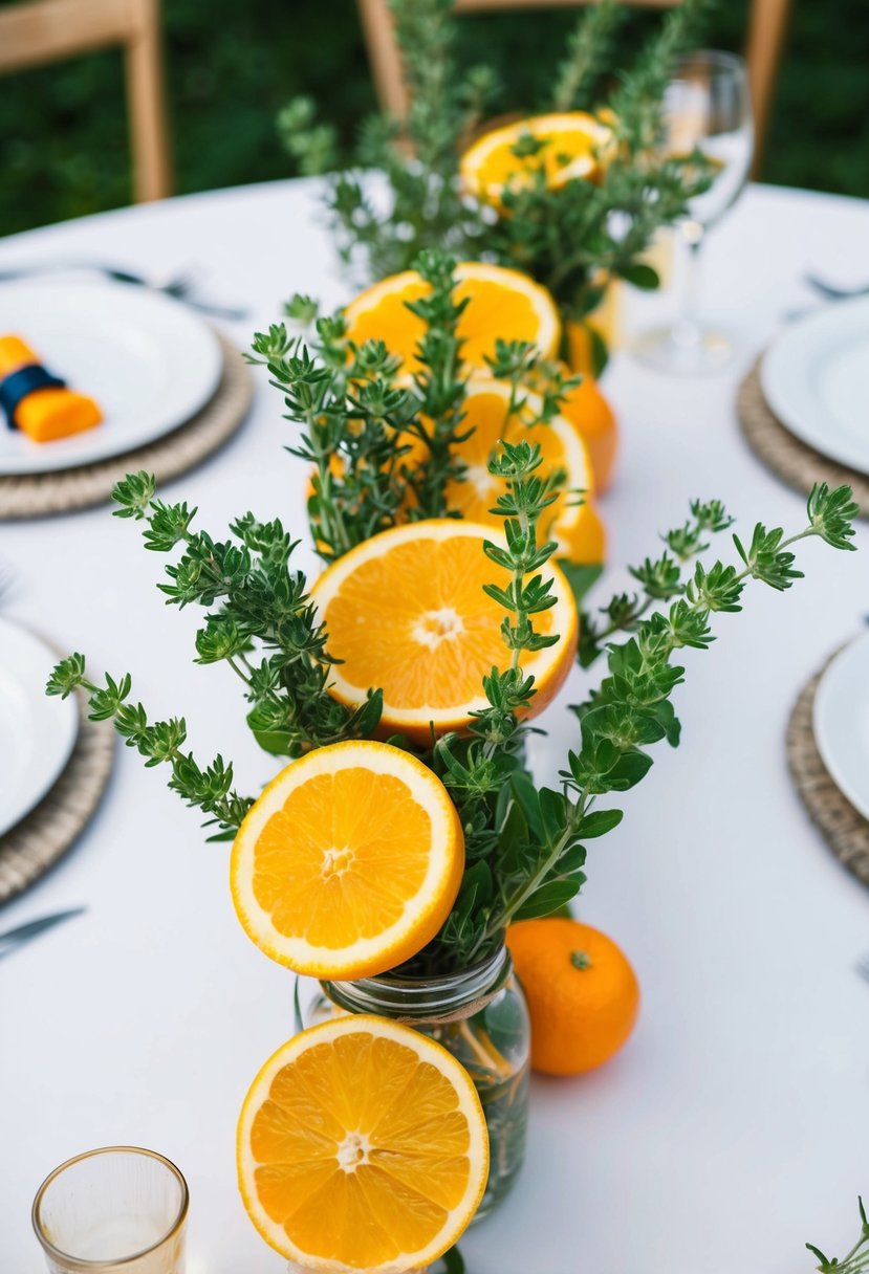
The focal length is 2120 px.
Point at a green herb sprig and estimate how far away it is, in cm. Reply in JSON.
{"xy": [608, 720], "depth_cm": 61.0}
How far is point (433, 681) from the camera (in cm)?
66.3
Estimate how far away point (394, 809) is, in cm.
60.6
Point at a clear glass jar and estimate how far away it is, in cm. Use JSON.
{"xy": [468, 1036], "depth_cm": 65.9}
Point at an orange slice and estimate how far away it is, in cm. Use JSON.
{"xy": [431, 625], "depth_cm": 68.3}
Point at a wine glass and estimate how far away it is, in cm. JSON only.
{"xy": [728, 152], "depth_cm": 111.3}
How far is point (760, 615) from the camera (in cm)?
92.2
